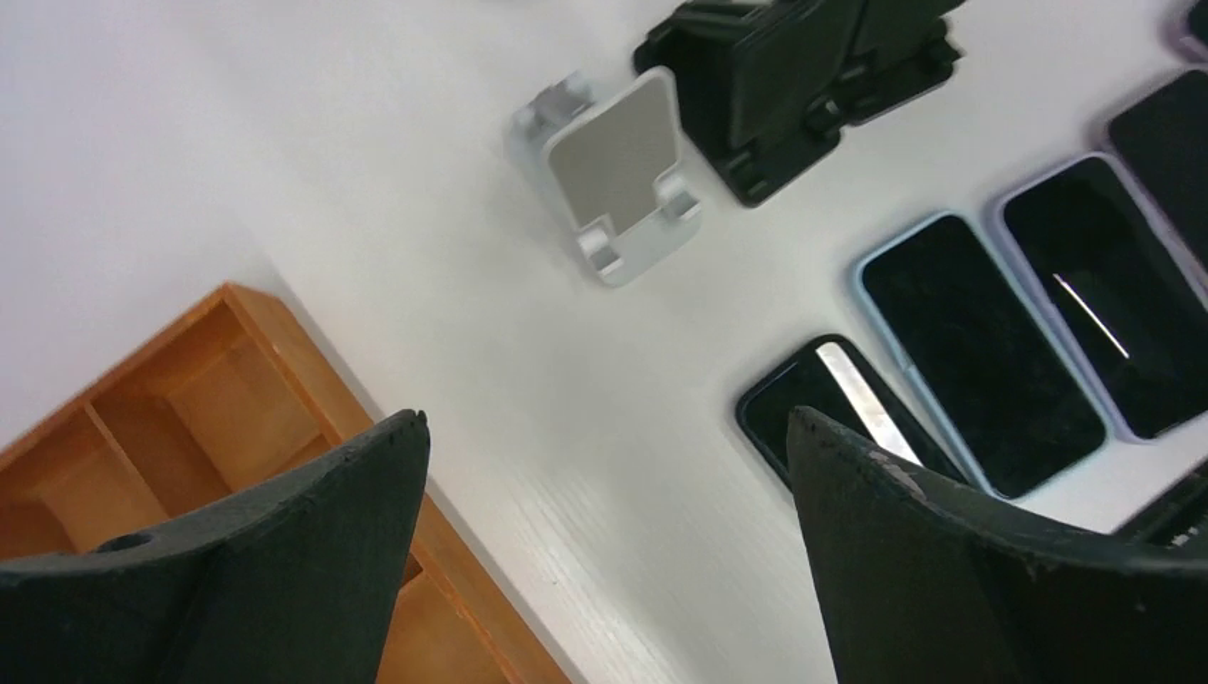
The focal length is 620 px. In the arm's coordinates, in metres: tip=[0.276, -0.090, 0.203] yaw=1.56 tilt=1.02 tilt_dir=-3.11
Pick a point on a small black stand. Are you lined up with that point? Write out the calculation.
Small black stand: pixel (791, 67)
Going straight down, the gripper lands at: (629, 425)
Offset right in the image ≈ 0.076 m
Offset up in the image ≈ 0.158 m
Image right, in the arm's axes = (cos(yaw), sin(yaw)) = (cos(1.56), sin(1.56)) = (0.011, 1.000)
Image up, in the arm's axes = (-sin(yaw), cos(yaw)) = (-1.000, 0.011)
Move = offset right × image right + offset up × image up = 0.076 × (0.011, 1.000) + 0.158 × (-1.000, 0.011) = (-0.157, 0.078) m
Goal = tip + move = (0.276, -0.090) + (-0.157, 0.078) = (0.119, -0.012) m
Distance to move = √((-0.157)² + 0.078²) = 0.175 m
Lined up (within 0.02 m)? 0.175 ≥ 0.02, so no
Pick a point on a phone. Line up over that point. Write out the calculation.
Phone: pixel (983, 362)
Going straight down, the gripper lands at: (629, 425)
Offset right in the image ≈ 0.187 m
Offset up in the image ≈ 0.031 m
Image right, in the arm's axes = (cos(yaw), sin(yaw)) = (cos(1.56), sin(1.56)) = (0.011, 1.000)
Image up, in the arm's axes = (-sin(yaw), cos(yaw)) = (-1.000, 0.011)
Move = offset right × image right + offset up × image up = 0.187 × (0.011, 1.000) + 0.031 × (-1.000, 0.011) = (-0.029, 0.187) m
Goal = tip + move = (0.276, -0.090) + (-0.029, 0.187) = (0.247, 0.097) m
Distance to move = √((-0.029)² + 0.187²) = 0.189 m
Already lined up (within 0.02 m)? 0.189 ≥ 0.02, so no
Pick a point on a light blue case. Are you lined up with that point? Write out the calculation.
Light blue case: pixel (962, 455)
Going straight down, the gripper lands at: (629, 425)
Offset right in the image ≈ 0.174 m
Offset up in the image ≈ -0.017 m
Image right, in the arm's axes = (cos(yaw), sin(yaw)) = (cos(1.56), sin(1.56)) = (0.011, 1.000)
Image up, in the arm's axes = (-sin(yaw), cos(yaw)) = (-1.000, 0.011)
Move = offset right × image right + offset up × image up = 0.174 × (0.011, 1.000) + (-0.017) × (-1.000, 0.011) = (0.019, 0.174) m
Goal = tip + move = (0.276, -0.090) + (0.019, 0.174) = (0.295, 0.084) m
Distance to move = √(0.019² + 0.174²) = 0.175 m
Lined up (within 0.02 m)? 0.175 ≥ 0.02, so no
